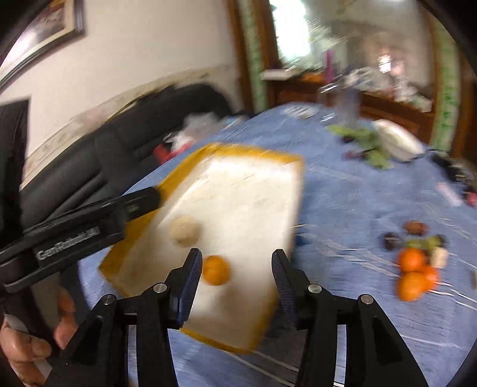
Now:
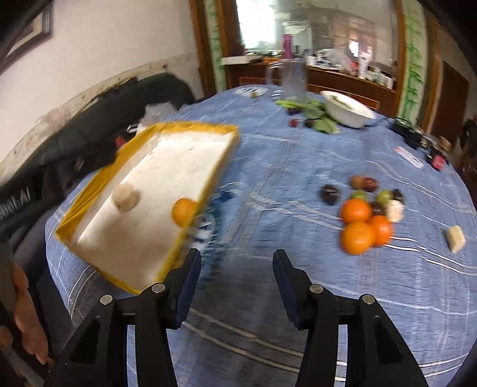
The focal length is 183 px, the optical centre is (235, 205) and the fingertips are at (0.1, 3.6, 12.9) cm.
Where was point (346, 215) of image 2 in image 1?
[404, 263]
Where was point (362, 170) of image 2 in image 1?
[414, 213]
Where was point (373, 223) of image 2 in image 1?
[424, 272]
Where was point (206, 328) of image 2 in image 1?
[284, 374]
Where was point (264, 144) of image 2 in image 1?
[327, 179]
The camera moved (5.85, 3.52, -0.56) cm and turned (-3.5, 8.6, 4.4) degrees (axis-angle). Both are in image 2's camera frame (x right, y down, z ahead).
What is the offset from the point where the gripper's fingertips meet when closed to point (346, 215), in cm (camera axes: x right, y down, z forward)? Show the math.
In image 1: (404, 263)
Lens distortion: too large to triangulate
Depth ≈ 17.3 cm
Right of the camera ≈ 12.1 cm
Down from the camera ≈ 1.0 cm
Offset = (right, down, depth) − fingertips = (12.1, 1.0, 17.3) − (0.1, 3.6, 12.9) = (12.0, -2.6, 4.4) cm
Would closing now pinch that exact spot? no
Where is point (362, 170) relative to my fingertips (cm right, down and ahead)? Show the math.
In image 1: (414, 213)
Lens distortion: too large to triangulate
Depth ≈ 24.3 cm
Right of the camera ≈ 20.7 cm
Down from the camera ≈ -5.7 cm
Offset = (right, down, depth) − fingertips = (20.7, -5.7, 24.3) − (0.1, 3.6, 12.9) = (20.6, -9.3, 11.4) cm
Would closing now pinch that exact spot? no
